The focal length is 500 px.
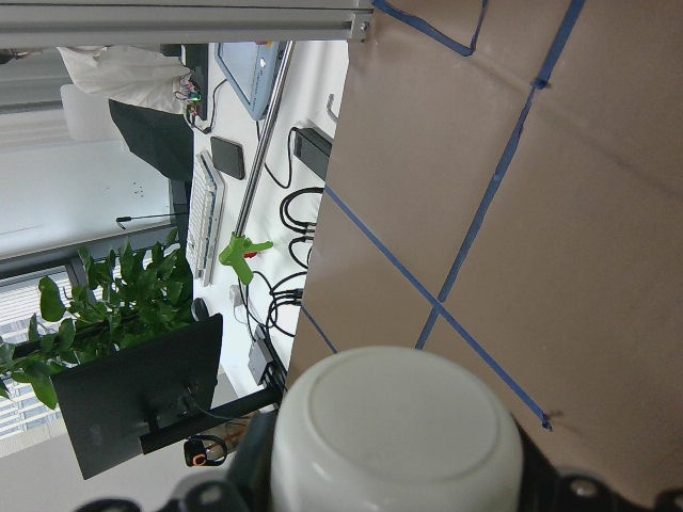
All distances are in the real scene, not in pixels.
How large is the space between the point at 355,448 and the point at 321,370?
2.3cm

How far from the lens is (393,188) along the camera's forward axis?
0.559 metres

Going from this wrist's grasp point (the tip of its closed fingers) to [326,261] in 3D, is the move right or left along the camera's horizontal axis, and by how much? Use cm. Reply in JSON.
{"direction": "left", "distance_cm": 3.8}

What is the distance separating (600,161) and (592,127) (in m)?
0.025

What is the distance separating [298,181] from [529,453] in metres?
0.783

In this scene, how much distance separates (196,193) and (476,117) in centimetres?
98.7

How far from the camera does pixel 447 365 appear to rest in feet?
0.409

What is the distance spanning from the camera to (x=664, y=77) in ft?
1.025

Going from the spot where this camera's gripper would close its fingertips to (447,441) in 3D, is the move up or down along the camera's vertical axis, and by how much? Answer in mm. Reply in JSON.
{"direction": "up", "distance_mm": 19}

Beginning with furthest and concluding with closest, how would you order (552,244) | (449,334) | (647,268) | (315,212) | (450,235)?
(315,212)
(449,334)
(450,235)
(552,244)
(647,268)

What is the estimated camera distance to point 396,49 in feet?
1.642

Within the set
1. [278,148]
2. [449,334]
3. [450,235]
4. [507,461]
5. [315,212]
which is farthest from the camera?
[278,148]

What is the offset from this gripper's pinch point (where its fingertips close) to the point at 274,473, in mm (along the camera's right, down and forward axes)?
(-27, -9, -50)

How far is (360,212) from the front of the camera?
0.624 meters

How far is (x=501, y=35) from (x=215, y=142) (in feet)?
2.838

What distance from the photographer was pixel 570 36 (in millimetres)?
355

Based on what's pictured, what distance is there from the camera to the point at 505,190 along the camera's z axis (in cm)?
43.5

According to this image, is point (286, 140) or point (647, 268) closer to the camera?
point (647, 268)

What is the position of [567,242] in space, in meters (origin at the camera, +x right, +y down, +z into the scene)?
(0.179, -0.011, 0.399)

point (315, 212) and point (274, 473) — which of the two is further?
point (315, 212)

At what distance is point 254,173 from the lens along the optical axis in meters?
0.857

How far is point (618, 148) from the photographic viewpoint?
0.347m

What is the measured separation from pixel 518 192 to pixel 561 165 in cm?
4.7

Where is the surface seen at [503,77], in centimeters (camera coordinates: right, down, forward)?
(13.1, -14.7, 40.9)

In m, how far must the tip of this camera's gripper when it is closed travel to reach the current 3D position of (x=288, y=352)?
0.926

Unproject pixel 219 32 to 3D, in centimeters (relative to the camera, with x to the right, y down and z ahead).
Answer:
(-10.7, -19.3, 42.8)

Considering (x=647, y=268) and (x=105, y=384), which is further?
(x=105, y=384)
